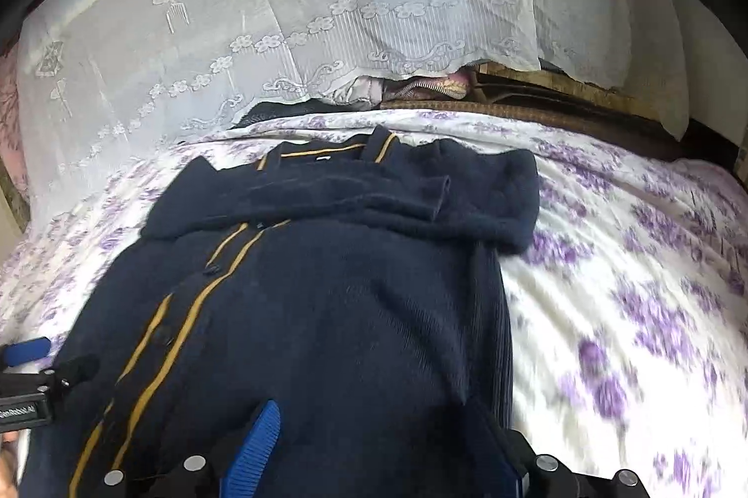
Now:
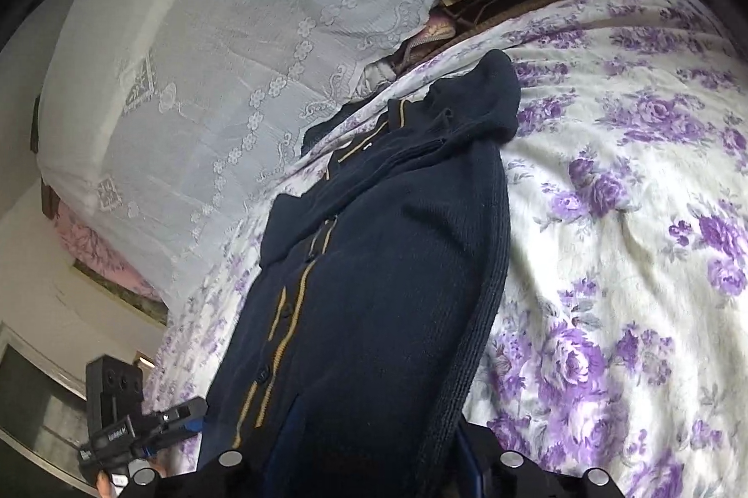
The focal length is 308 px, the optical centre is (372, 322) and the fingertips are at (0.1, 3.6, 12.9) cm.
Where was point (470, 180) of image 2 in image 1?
[467, 292]
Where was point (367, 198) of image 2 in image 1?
[314, 230]
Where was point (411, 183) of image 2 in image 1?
[381, 245]
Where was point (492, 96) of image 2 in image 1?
[515, 202]
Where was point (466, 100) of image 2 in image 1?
[476, 184]
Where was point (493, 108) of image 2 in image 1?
[512, 217]
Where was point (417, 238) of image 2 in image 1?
[380, 328]
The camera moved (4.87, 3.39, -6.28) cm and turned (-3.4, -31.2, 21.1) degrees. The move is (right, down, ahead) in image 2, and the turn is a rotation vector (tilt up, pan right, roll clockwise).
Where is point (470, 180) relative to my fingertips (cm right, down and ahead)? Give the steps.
Match in image 1: (467, 292)
Lens distortion: large, but it has little effect on this depth
Without the rotation = (467, 292) rotated by (3.4, 31.2, -21.1) degrees = (682, 171)
Disparity in x = 682 − 470 = 212 px
Pixels from centre = 682 − 372 = 310 px
Depth = (focal length × move right − pixels from centre × move ahead) / disparity = (308 × 4.87 − 310 × (-6.28)) / 212 = (1499.96 − (-1946.8)) / 212 = 3446.76 / 212 = 16.3 cm
Right of the camera ≈ 5.9 cm
Down from the camera ≈ -8.5 cm
Offset = (right, down, depth) − fingertips = (5.9, -8.5, 16.3) − (0.1, 3.6, 12.9) = (5.8, -12.1, 3.4) cm
Between the fingers? no
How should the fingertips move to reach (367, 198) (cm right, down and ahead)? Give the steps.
Match in image 1: (314, 230)
Lens distortion: small
Without the rotation = (314, 230) rotated by (3.4, 31.2, -21.1) degrees = (448, 204)
Disparity in x = 448 − 367 = 81 px
Pixels from centre = 448 − 372 = 76 px
Depth = (focal length × move right − pixels from centre × move ahead) / disparity = (308 × 4.87 − 76 × (-6.28)) / 81 = (1499.96 − (-477.28)) / 81 = 1977.24 / 81 = 24.4 cm
Right of the camera ≈ -0.4 cm
Down from the camera ≈ -10.4 cm
Offset = (right, down, depth) − fingertips = (-0.4, -10.4, 24.4) − (0.1, 3.6, 12.9) = (-0.5, -14.0, 11.5) cm
Between the fingers? no
